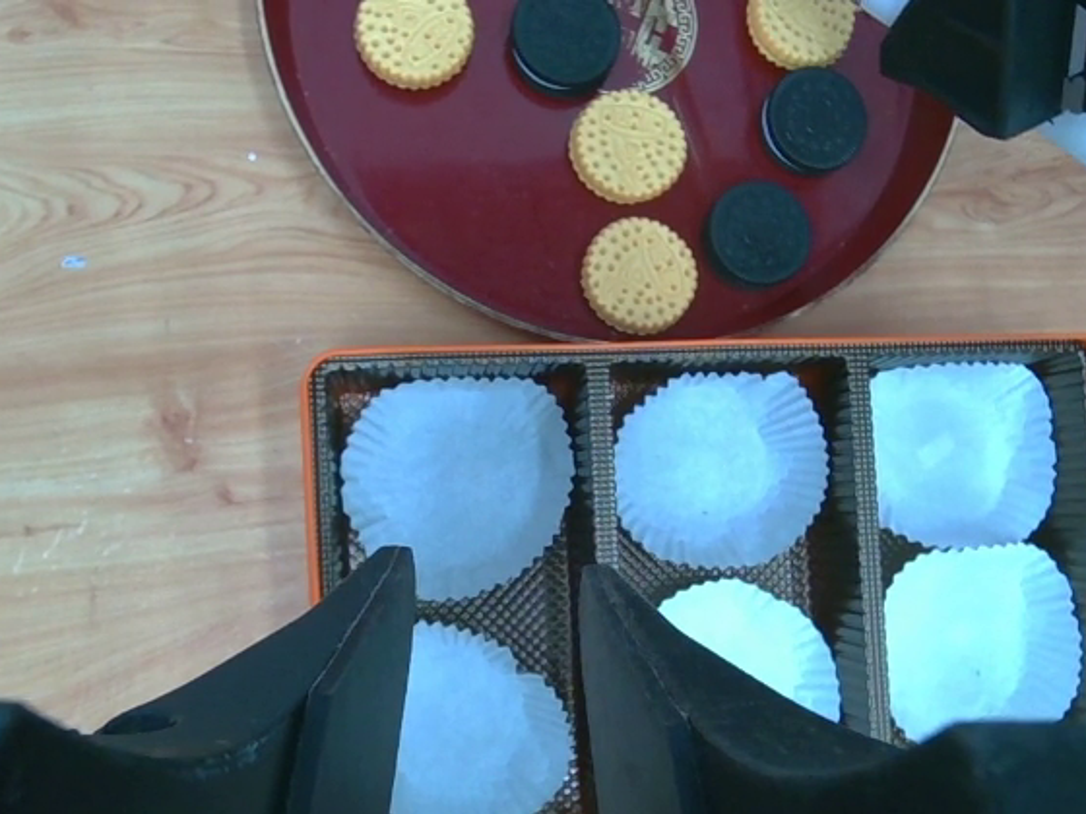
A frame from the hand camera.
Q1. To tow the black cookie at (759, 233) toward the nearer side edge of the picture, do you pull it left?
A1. no

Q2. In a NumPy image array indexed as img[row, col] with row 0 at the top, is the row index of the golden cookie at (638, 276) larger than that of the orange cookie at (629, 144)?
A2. yes

